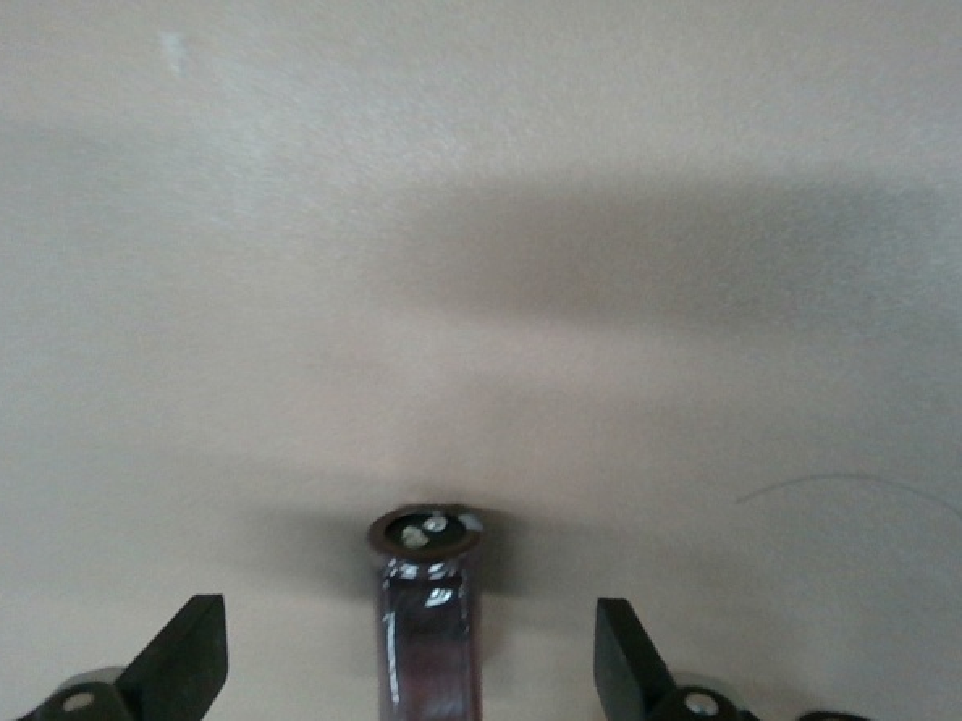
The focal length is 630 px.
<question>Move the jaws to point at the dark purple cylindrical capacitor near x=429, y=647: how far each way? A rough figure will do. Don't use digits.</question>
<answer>right five millimetres and down one millimetre</answer>
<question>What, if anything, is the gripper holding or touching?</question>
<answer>The gripper doesn't appear to be holding anything, as its fingers are open with gaps on both sides of the object between them.</answer>
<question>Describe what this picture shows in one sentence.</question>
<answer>A shiny, dark purplish cylinder with a rimmed end and two pale metallic spots on it sits between two black gripper fingers, against a plain beige-grey surface with soft shadows.</answer>
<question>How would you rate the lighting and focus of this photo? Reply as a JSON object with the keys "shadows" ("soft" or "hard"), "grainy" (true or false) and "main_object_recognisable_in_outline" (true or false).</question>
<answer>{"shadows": "soft", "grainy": true, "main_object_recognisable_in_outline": true}</answer>
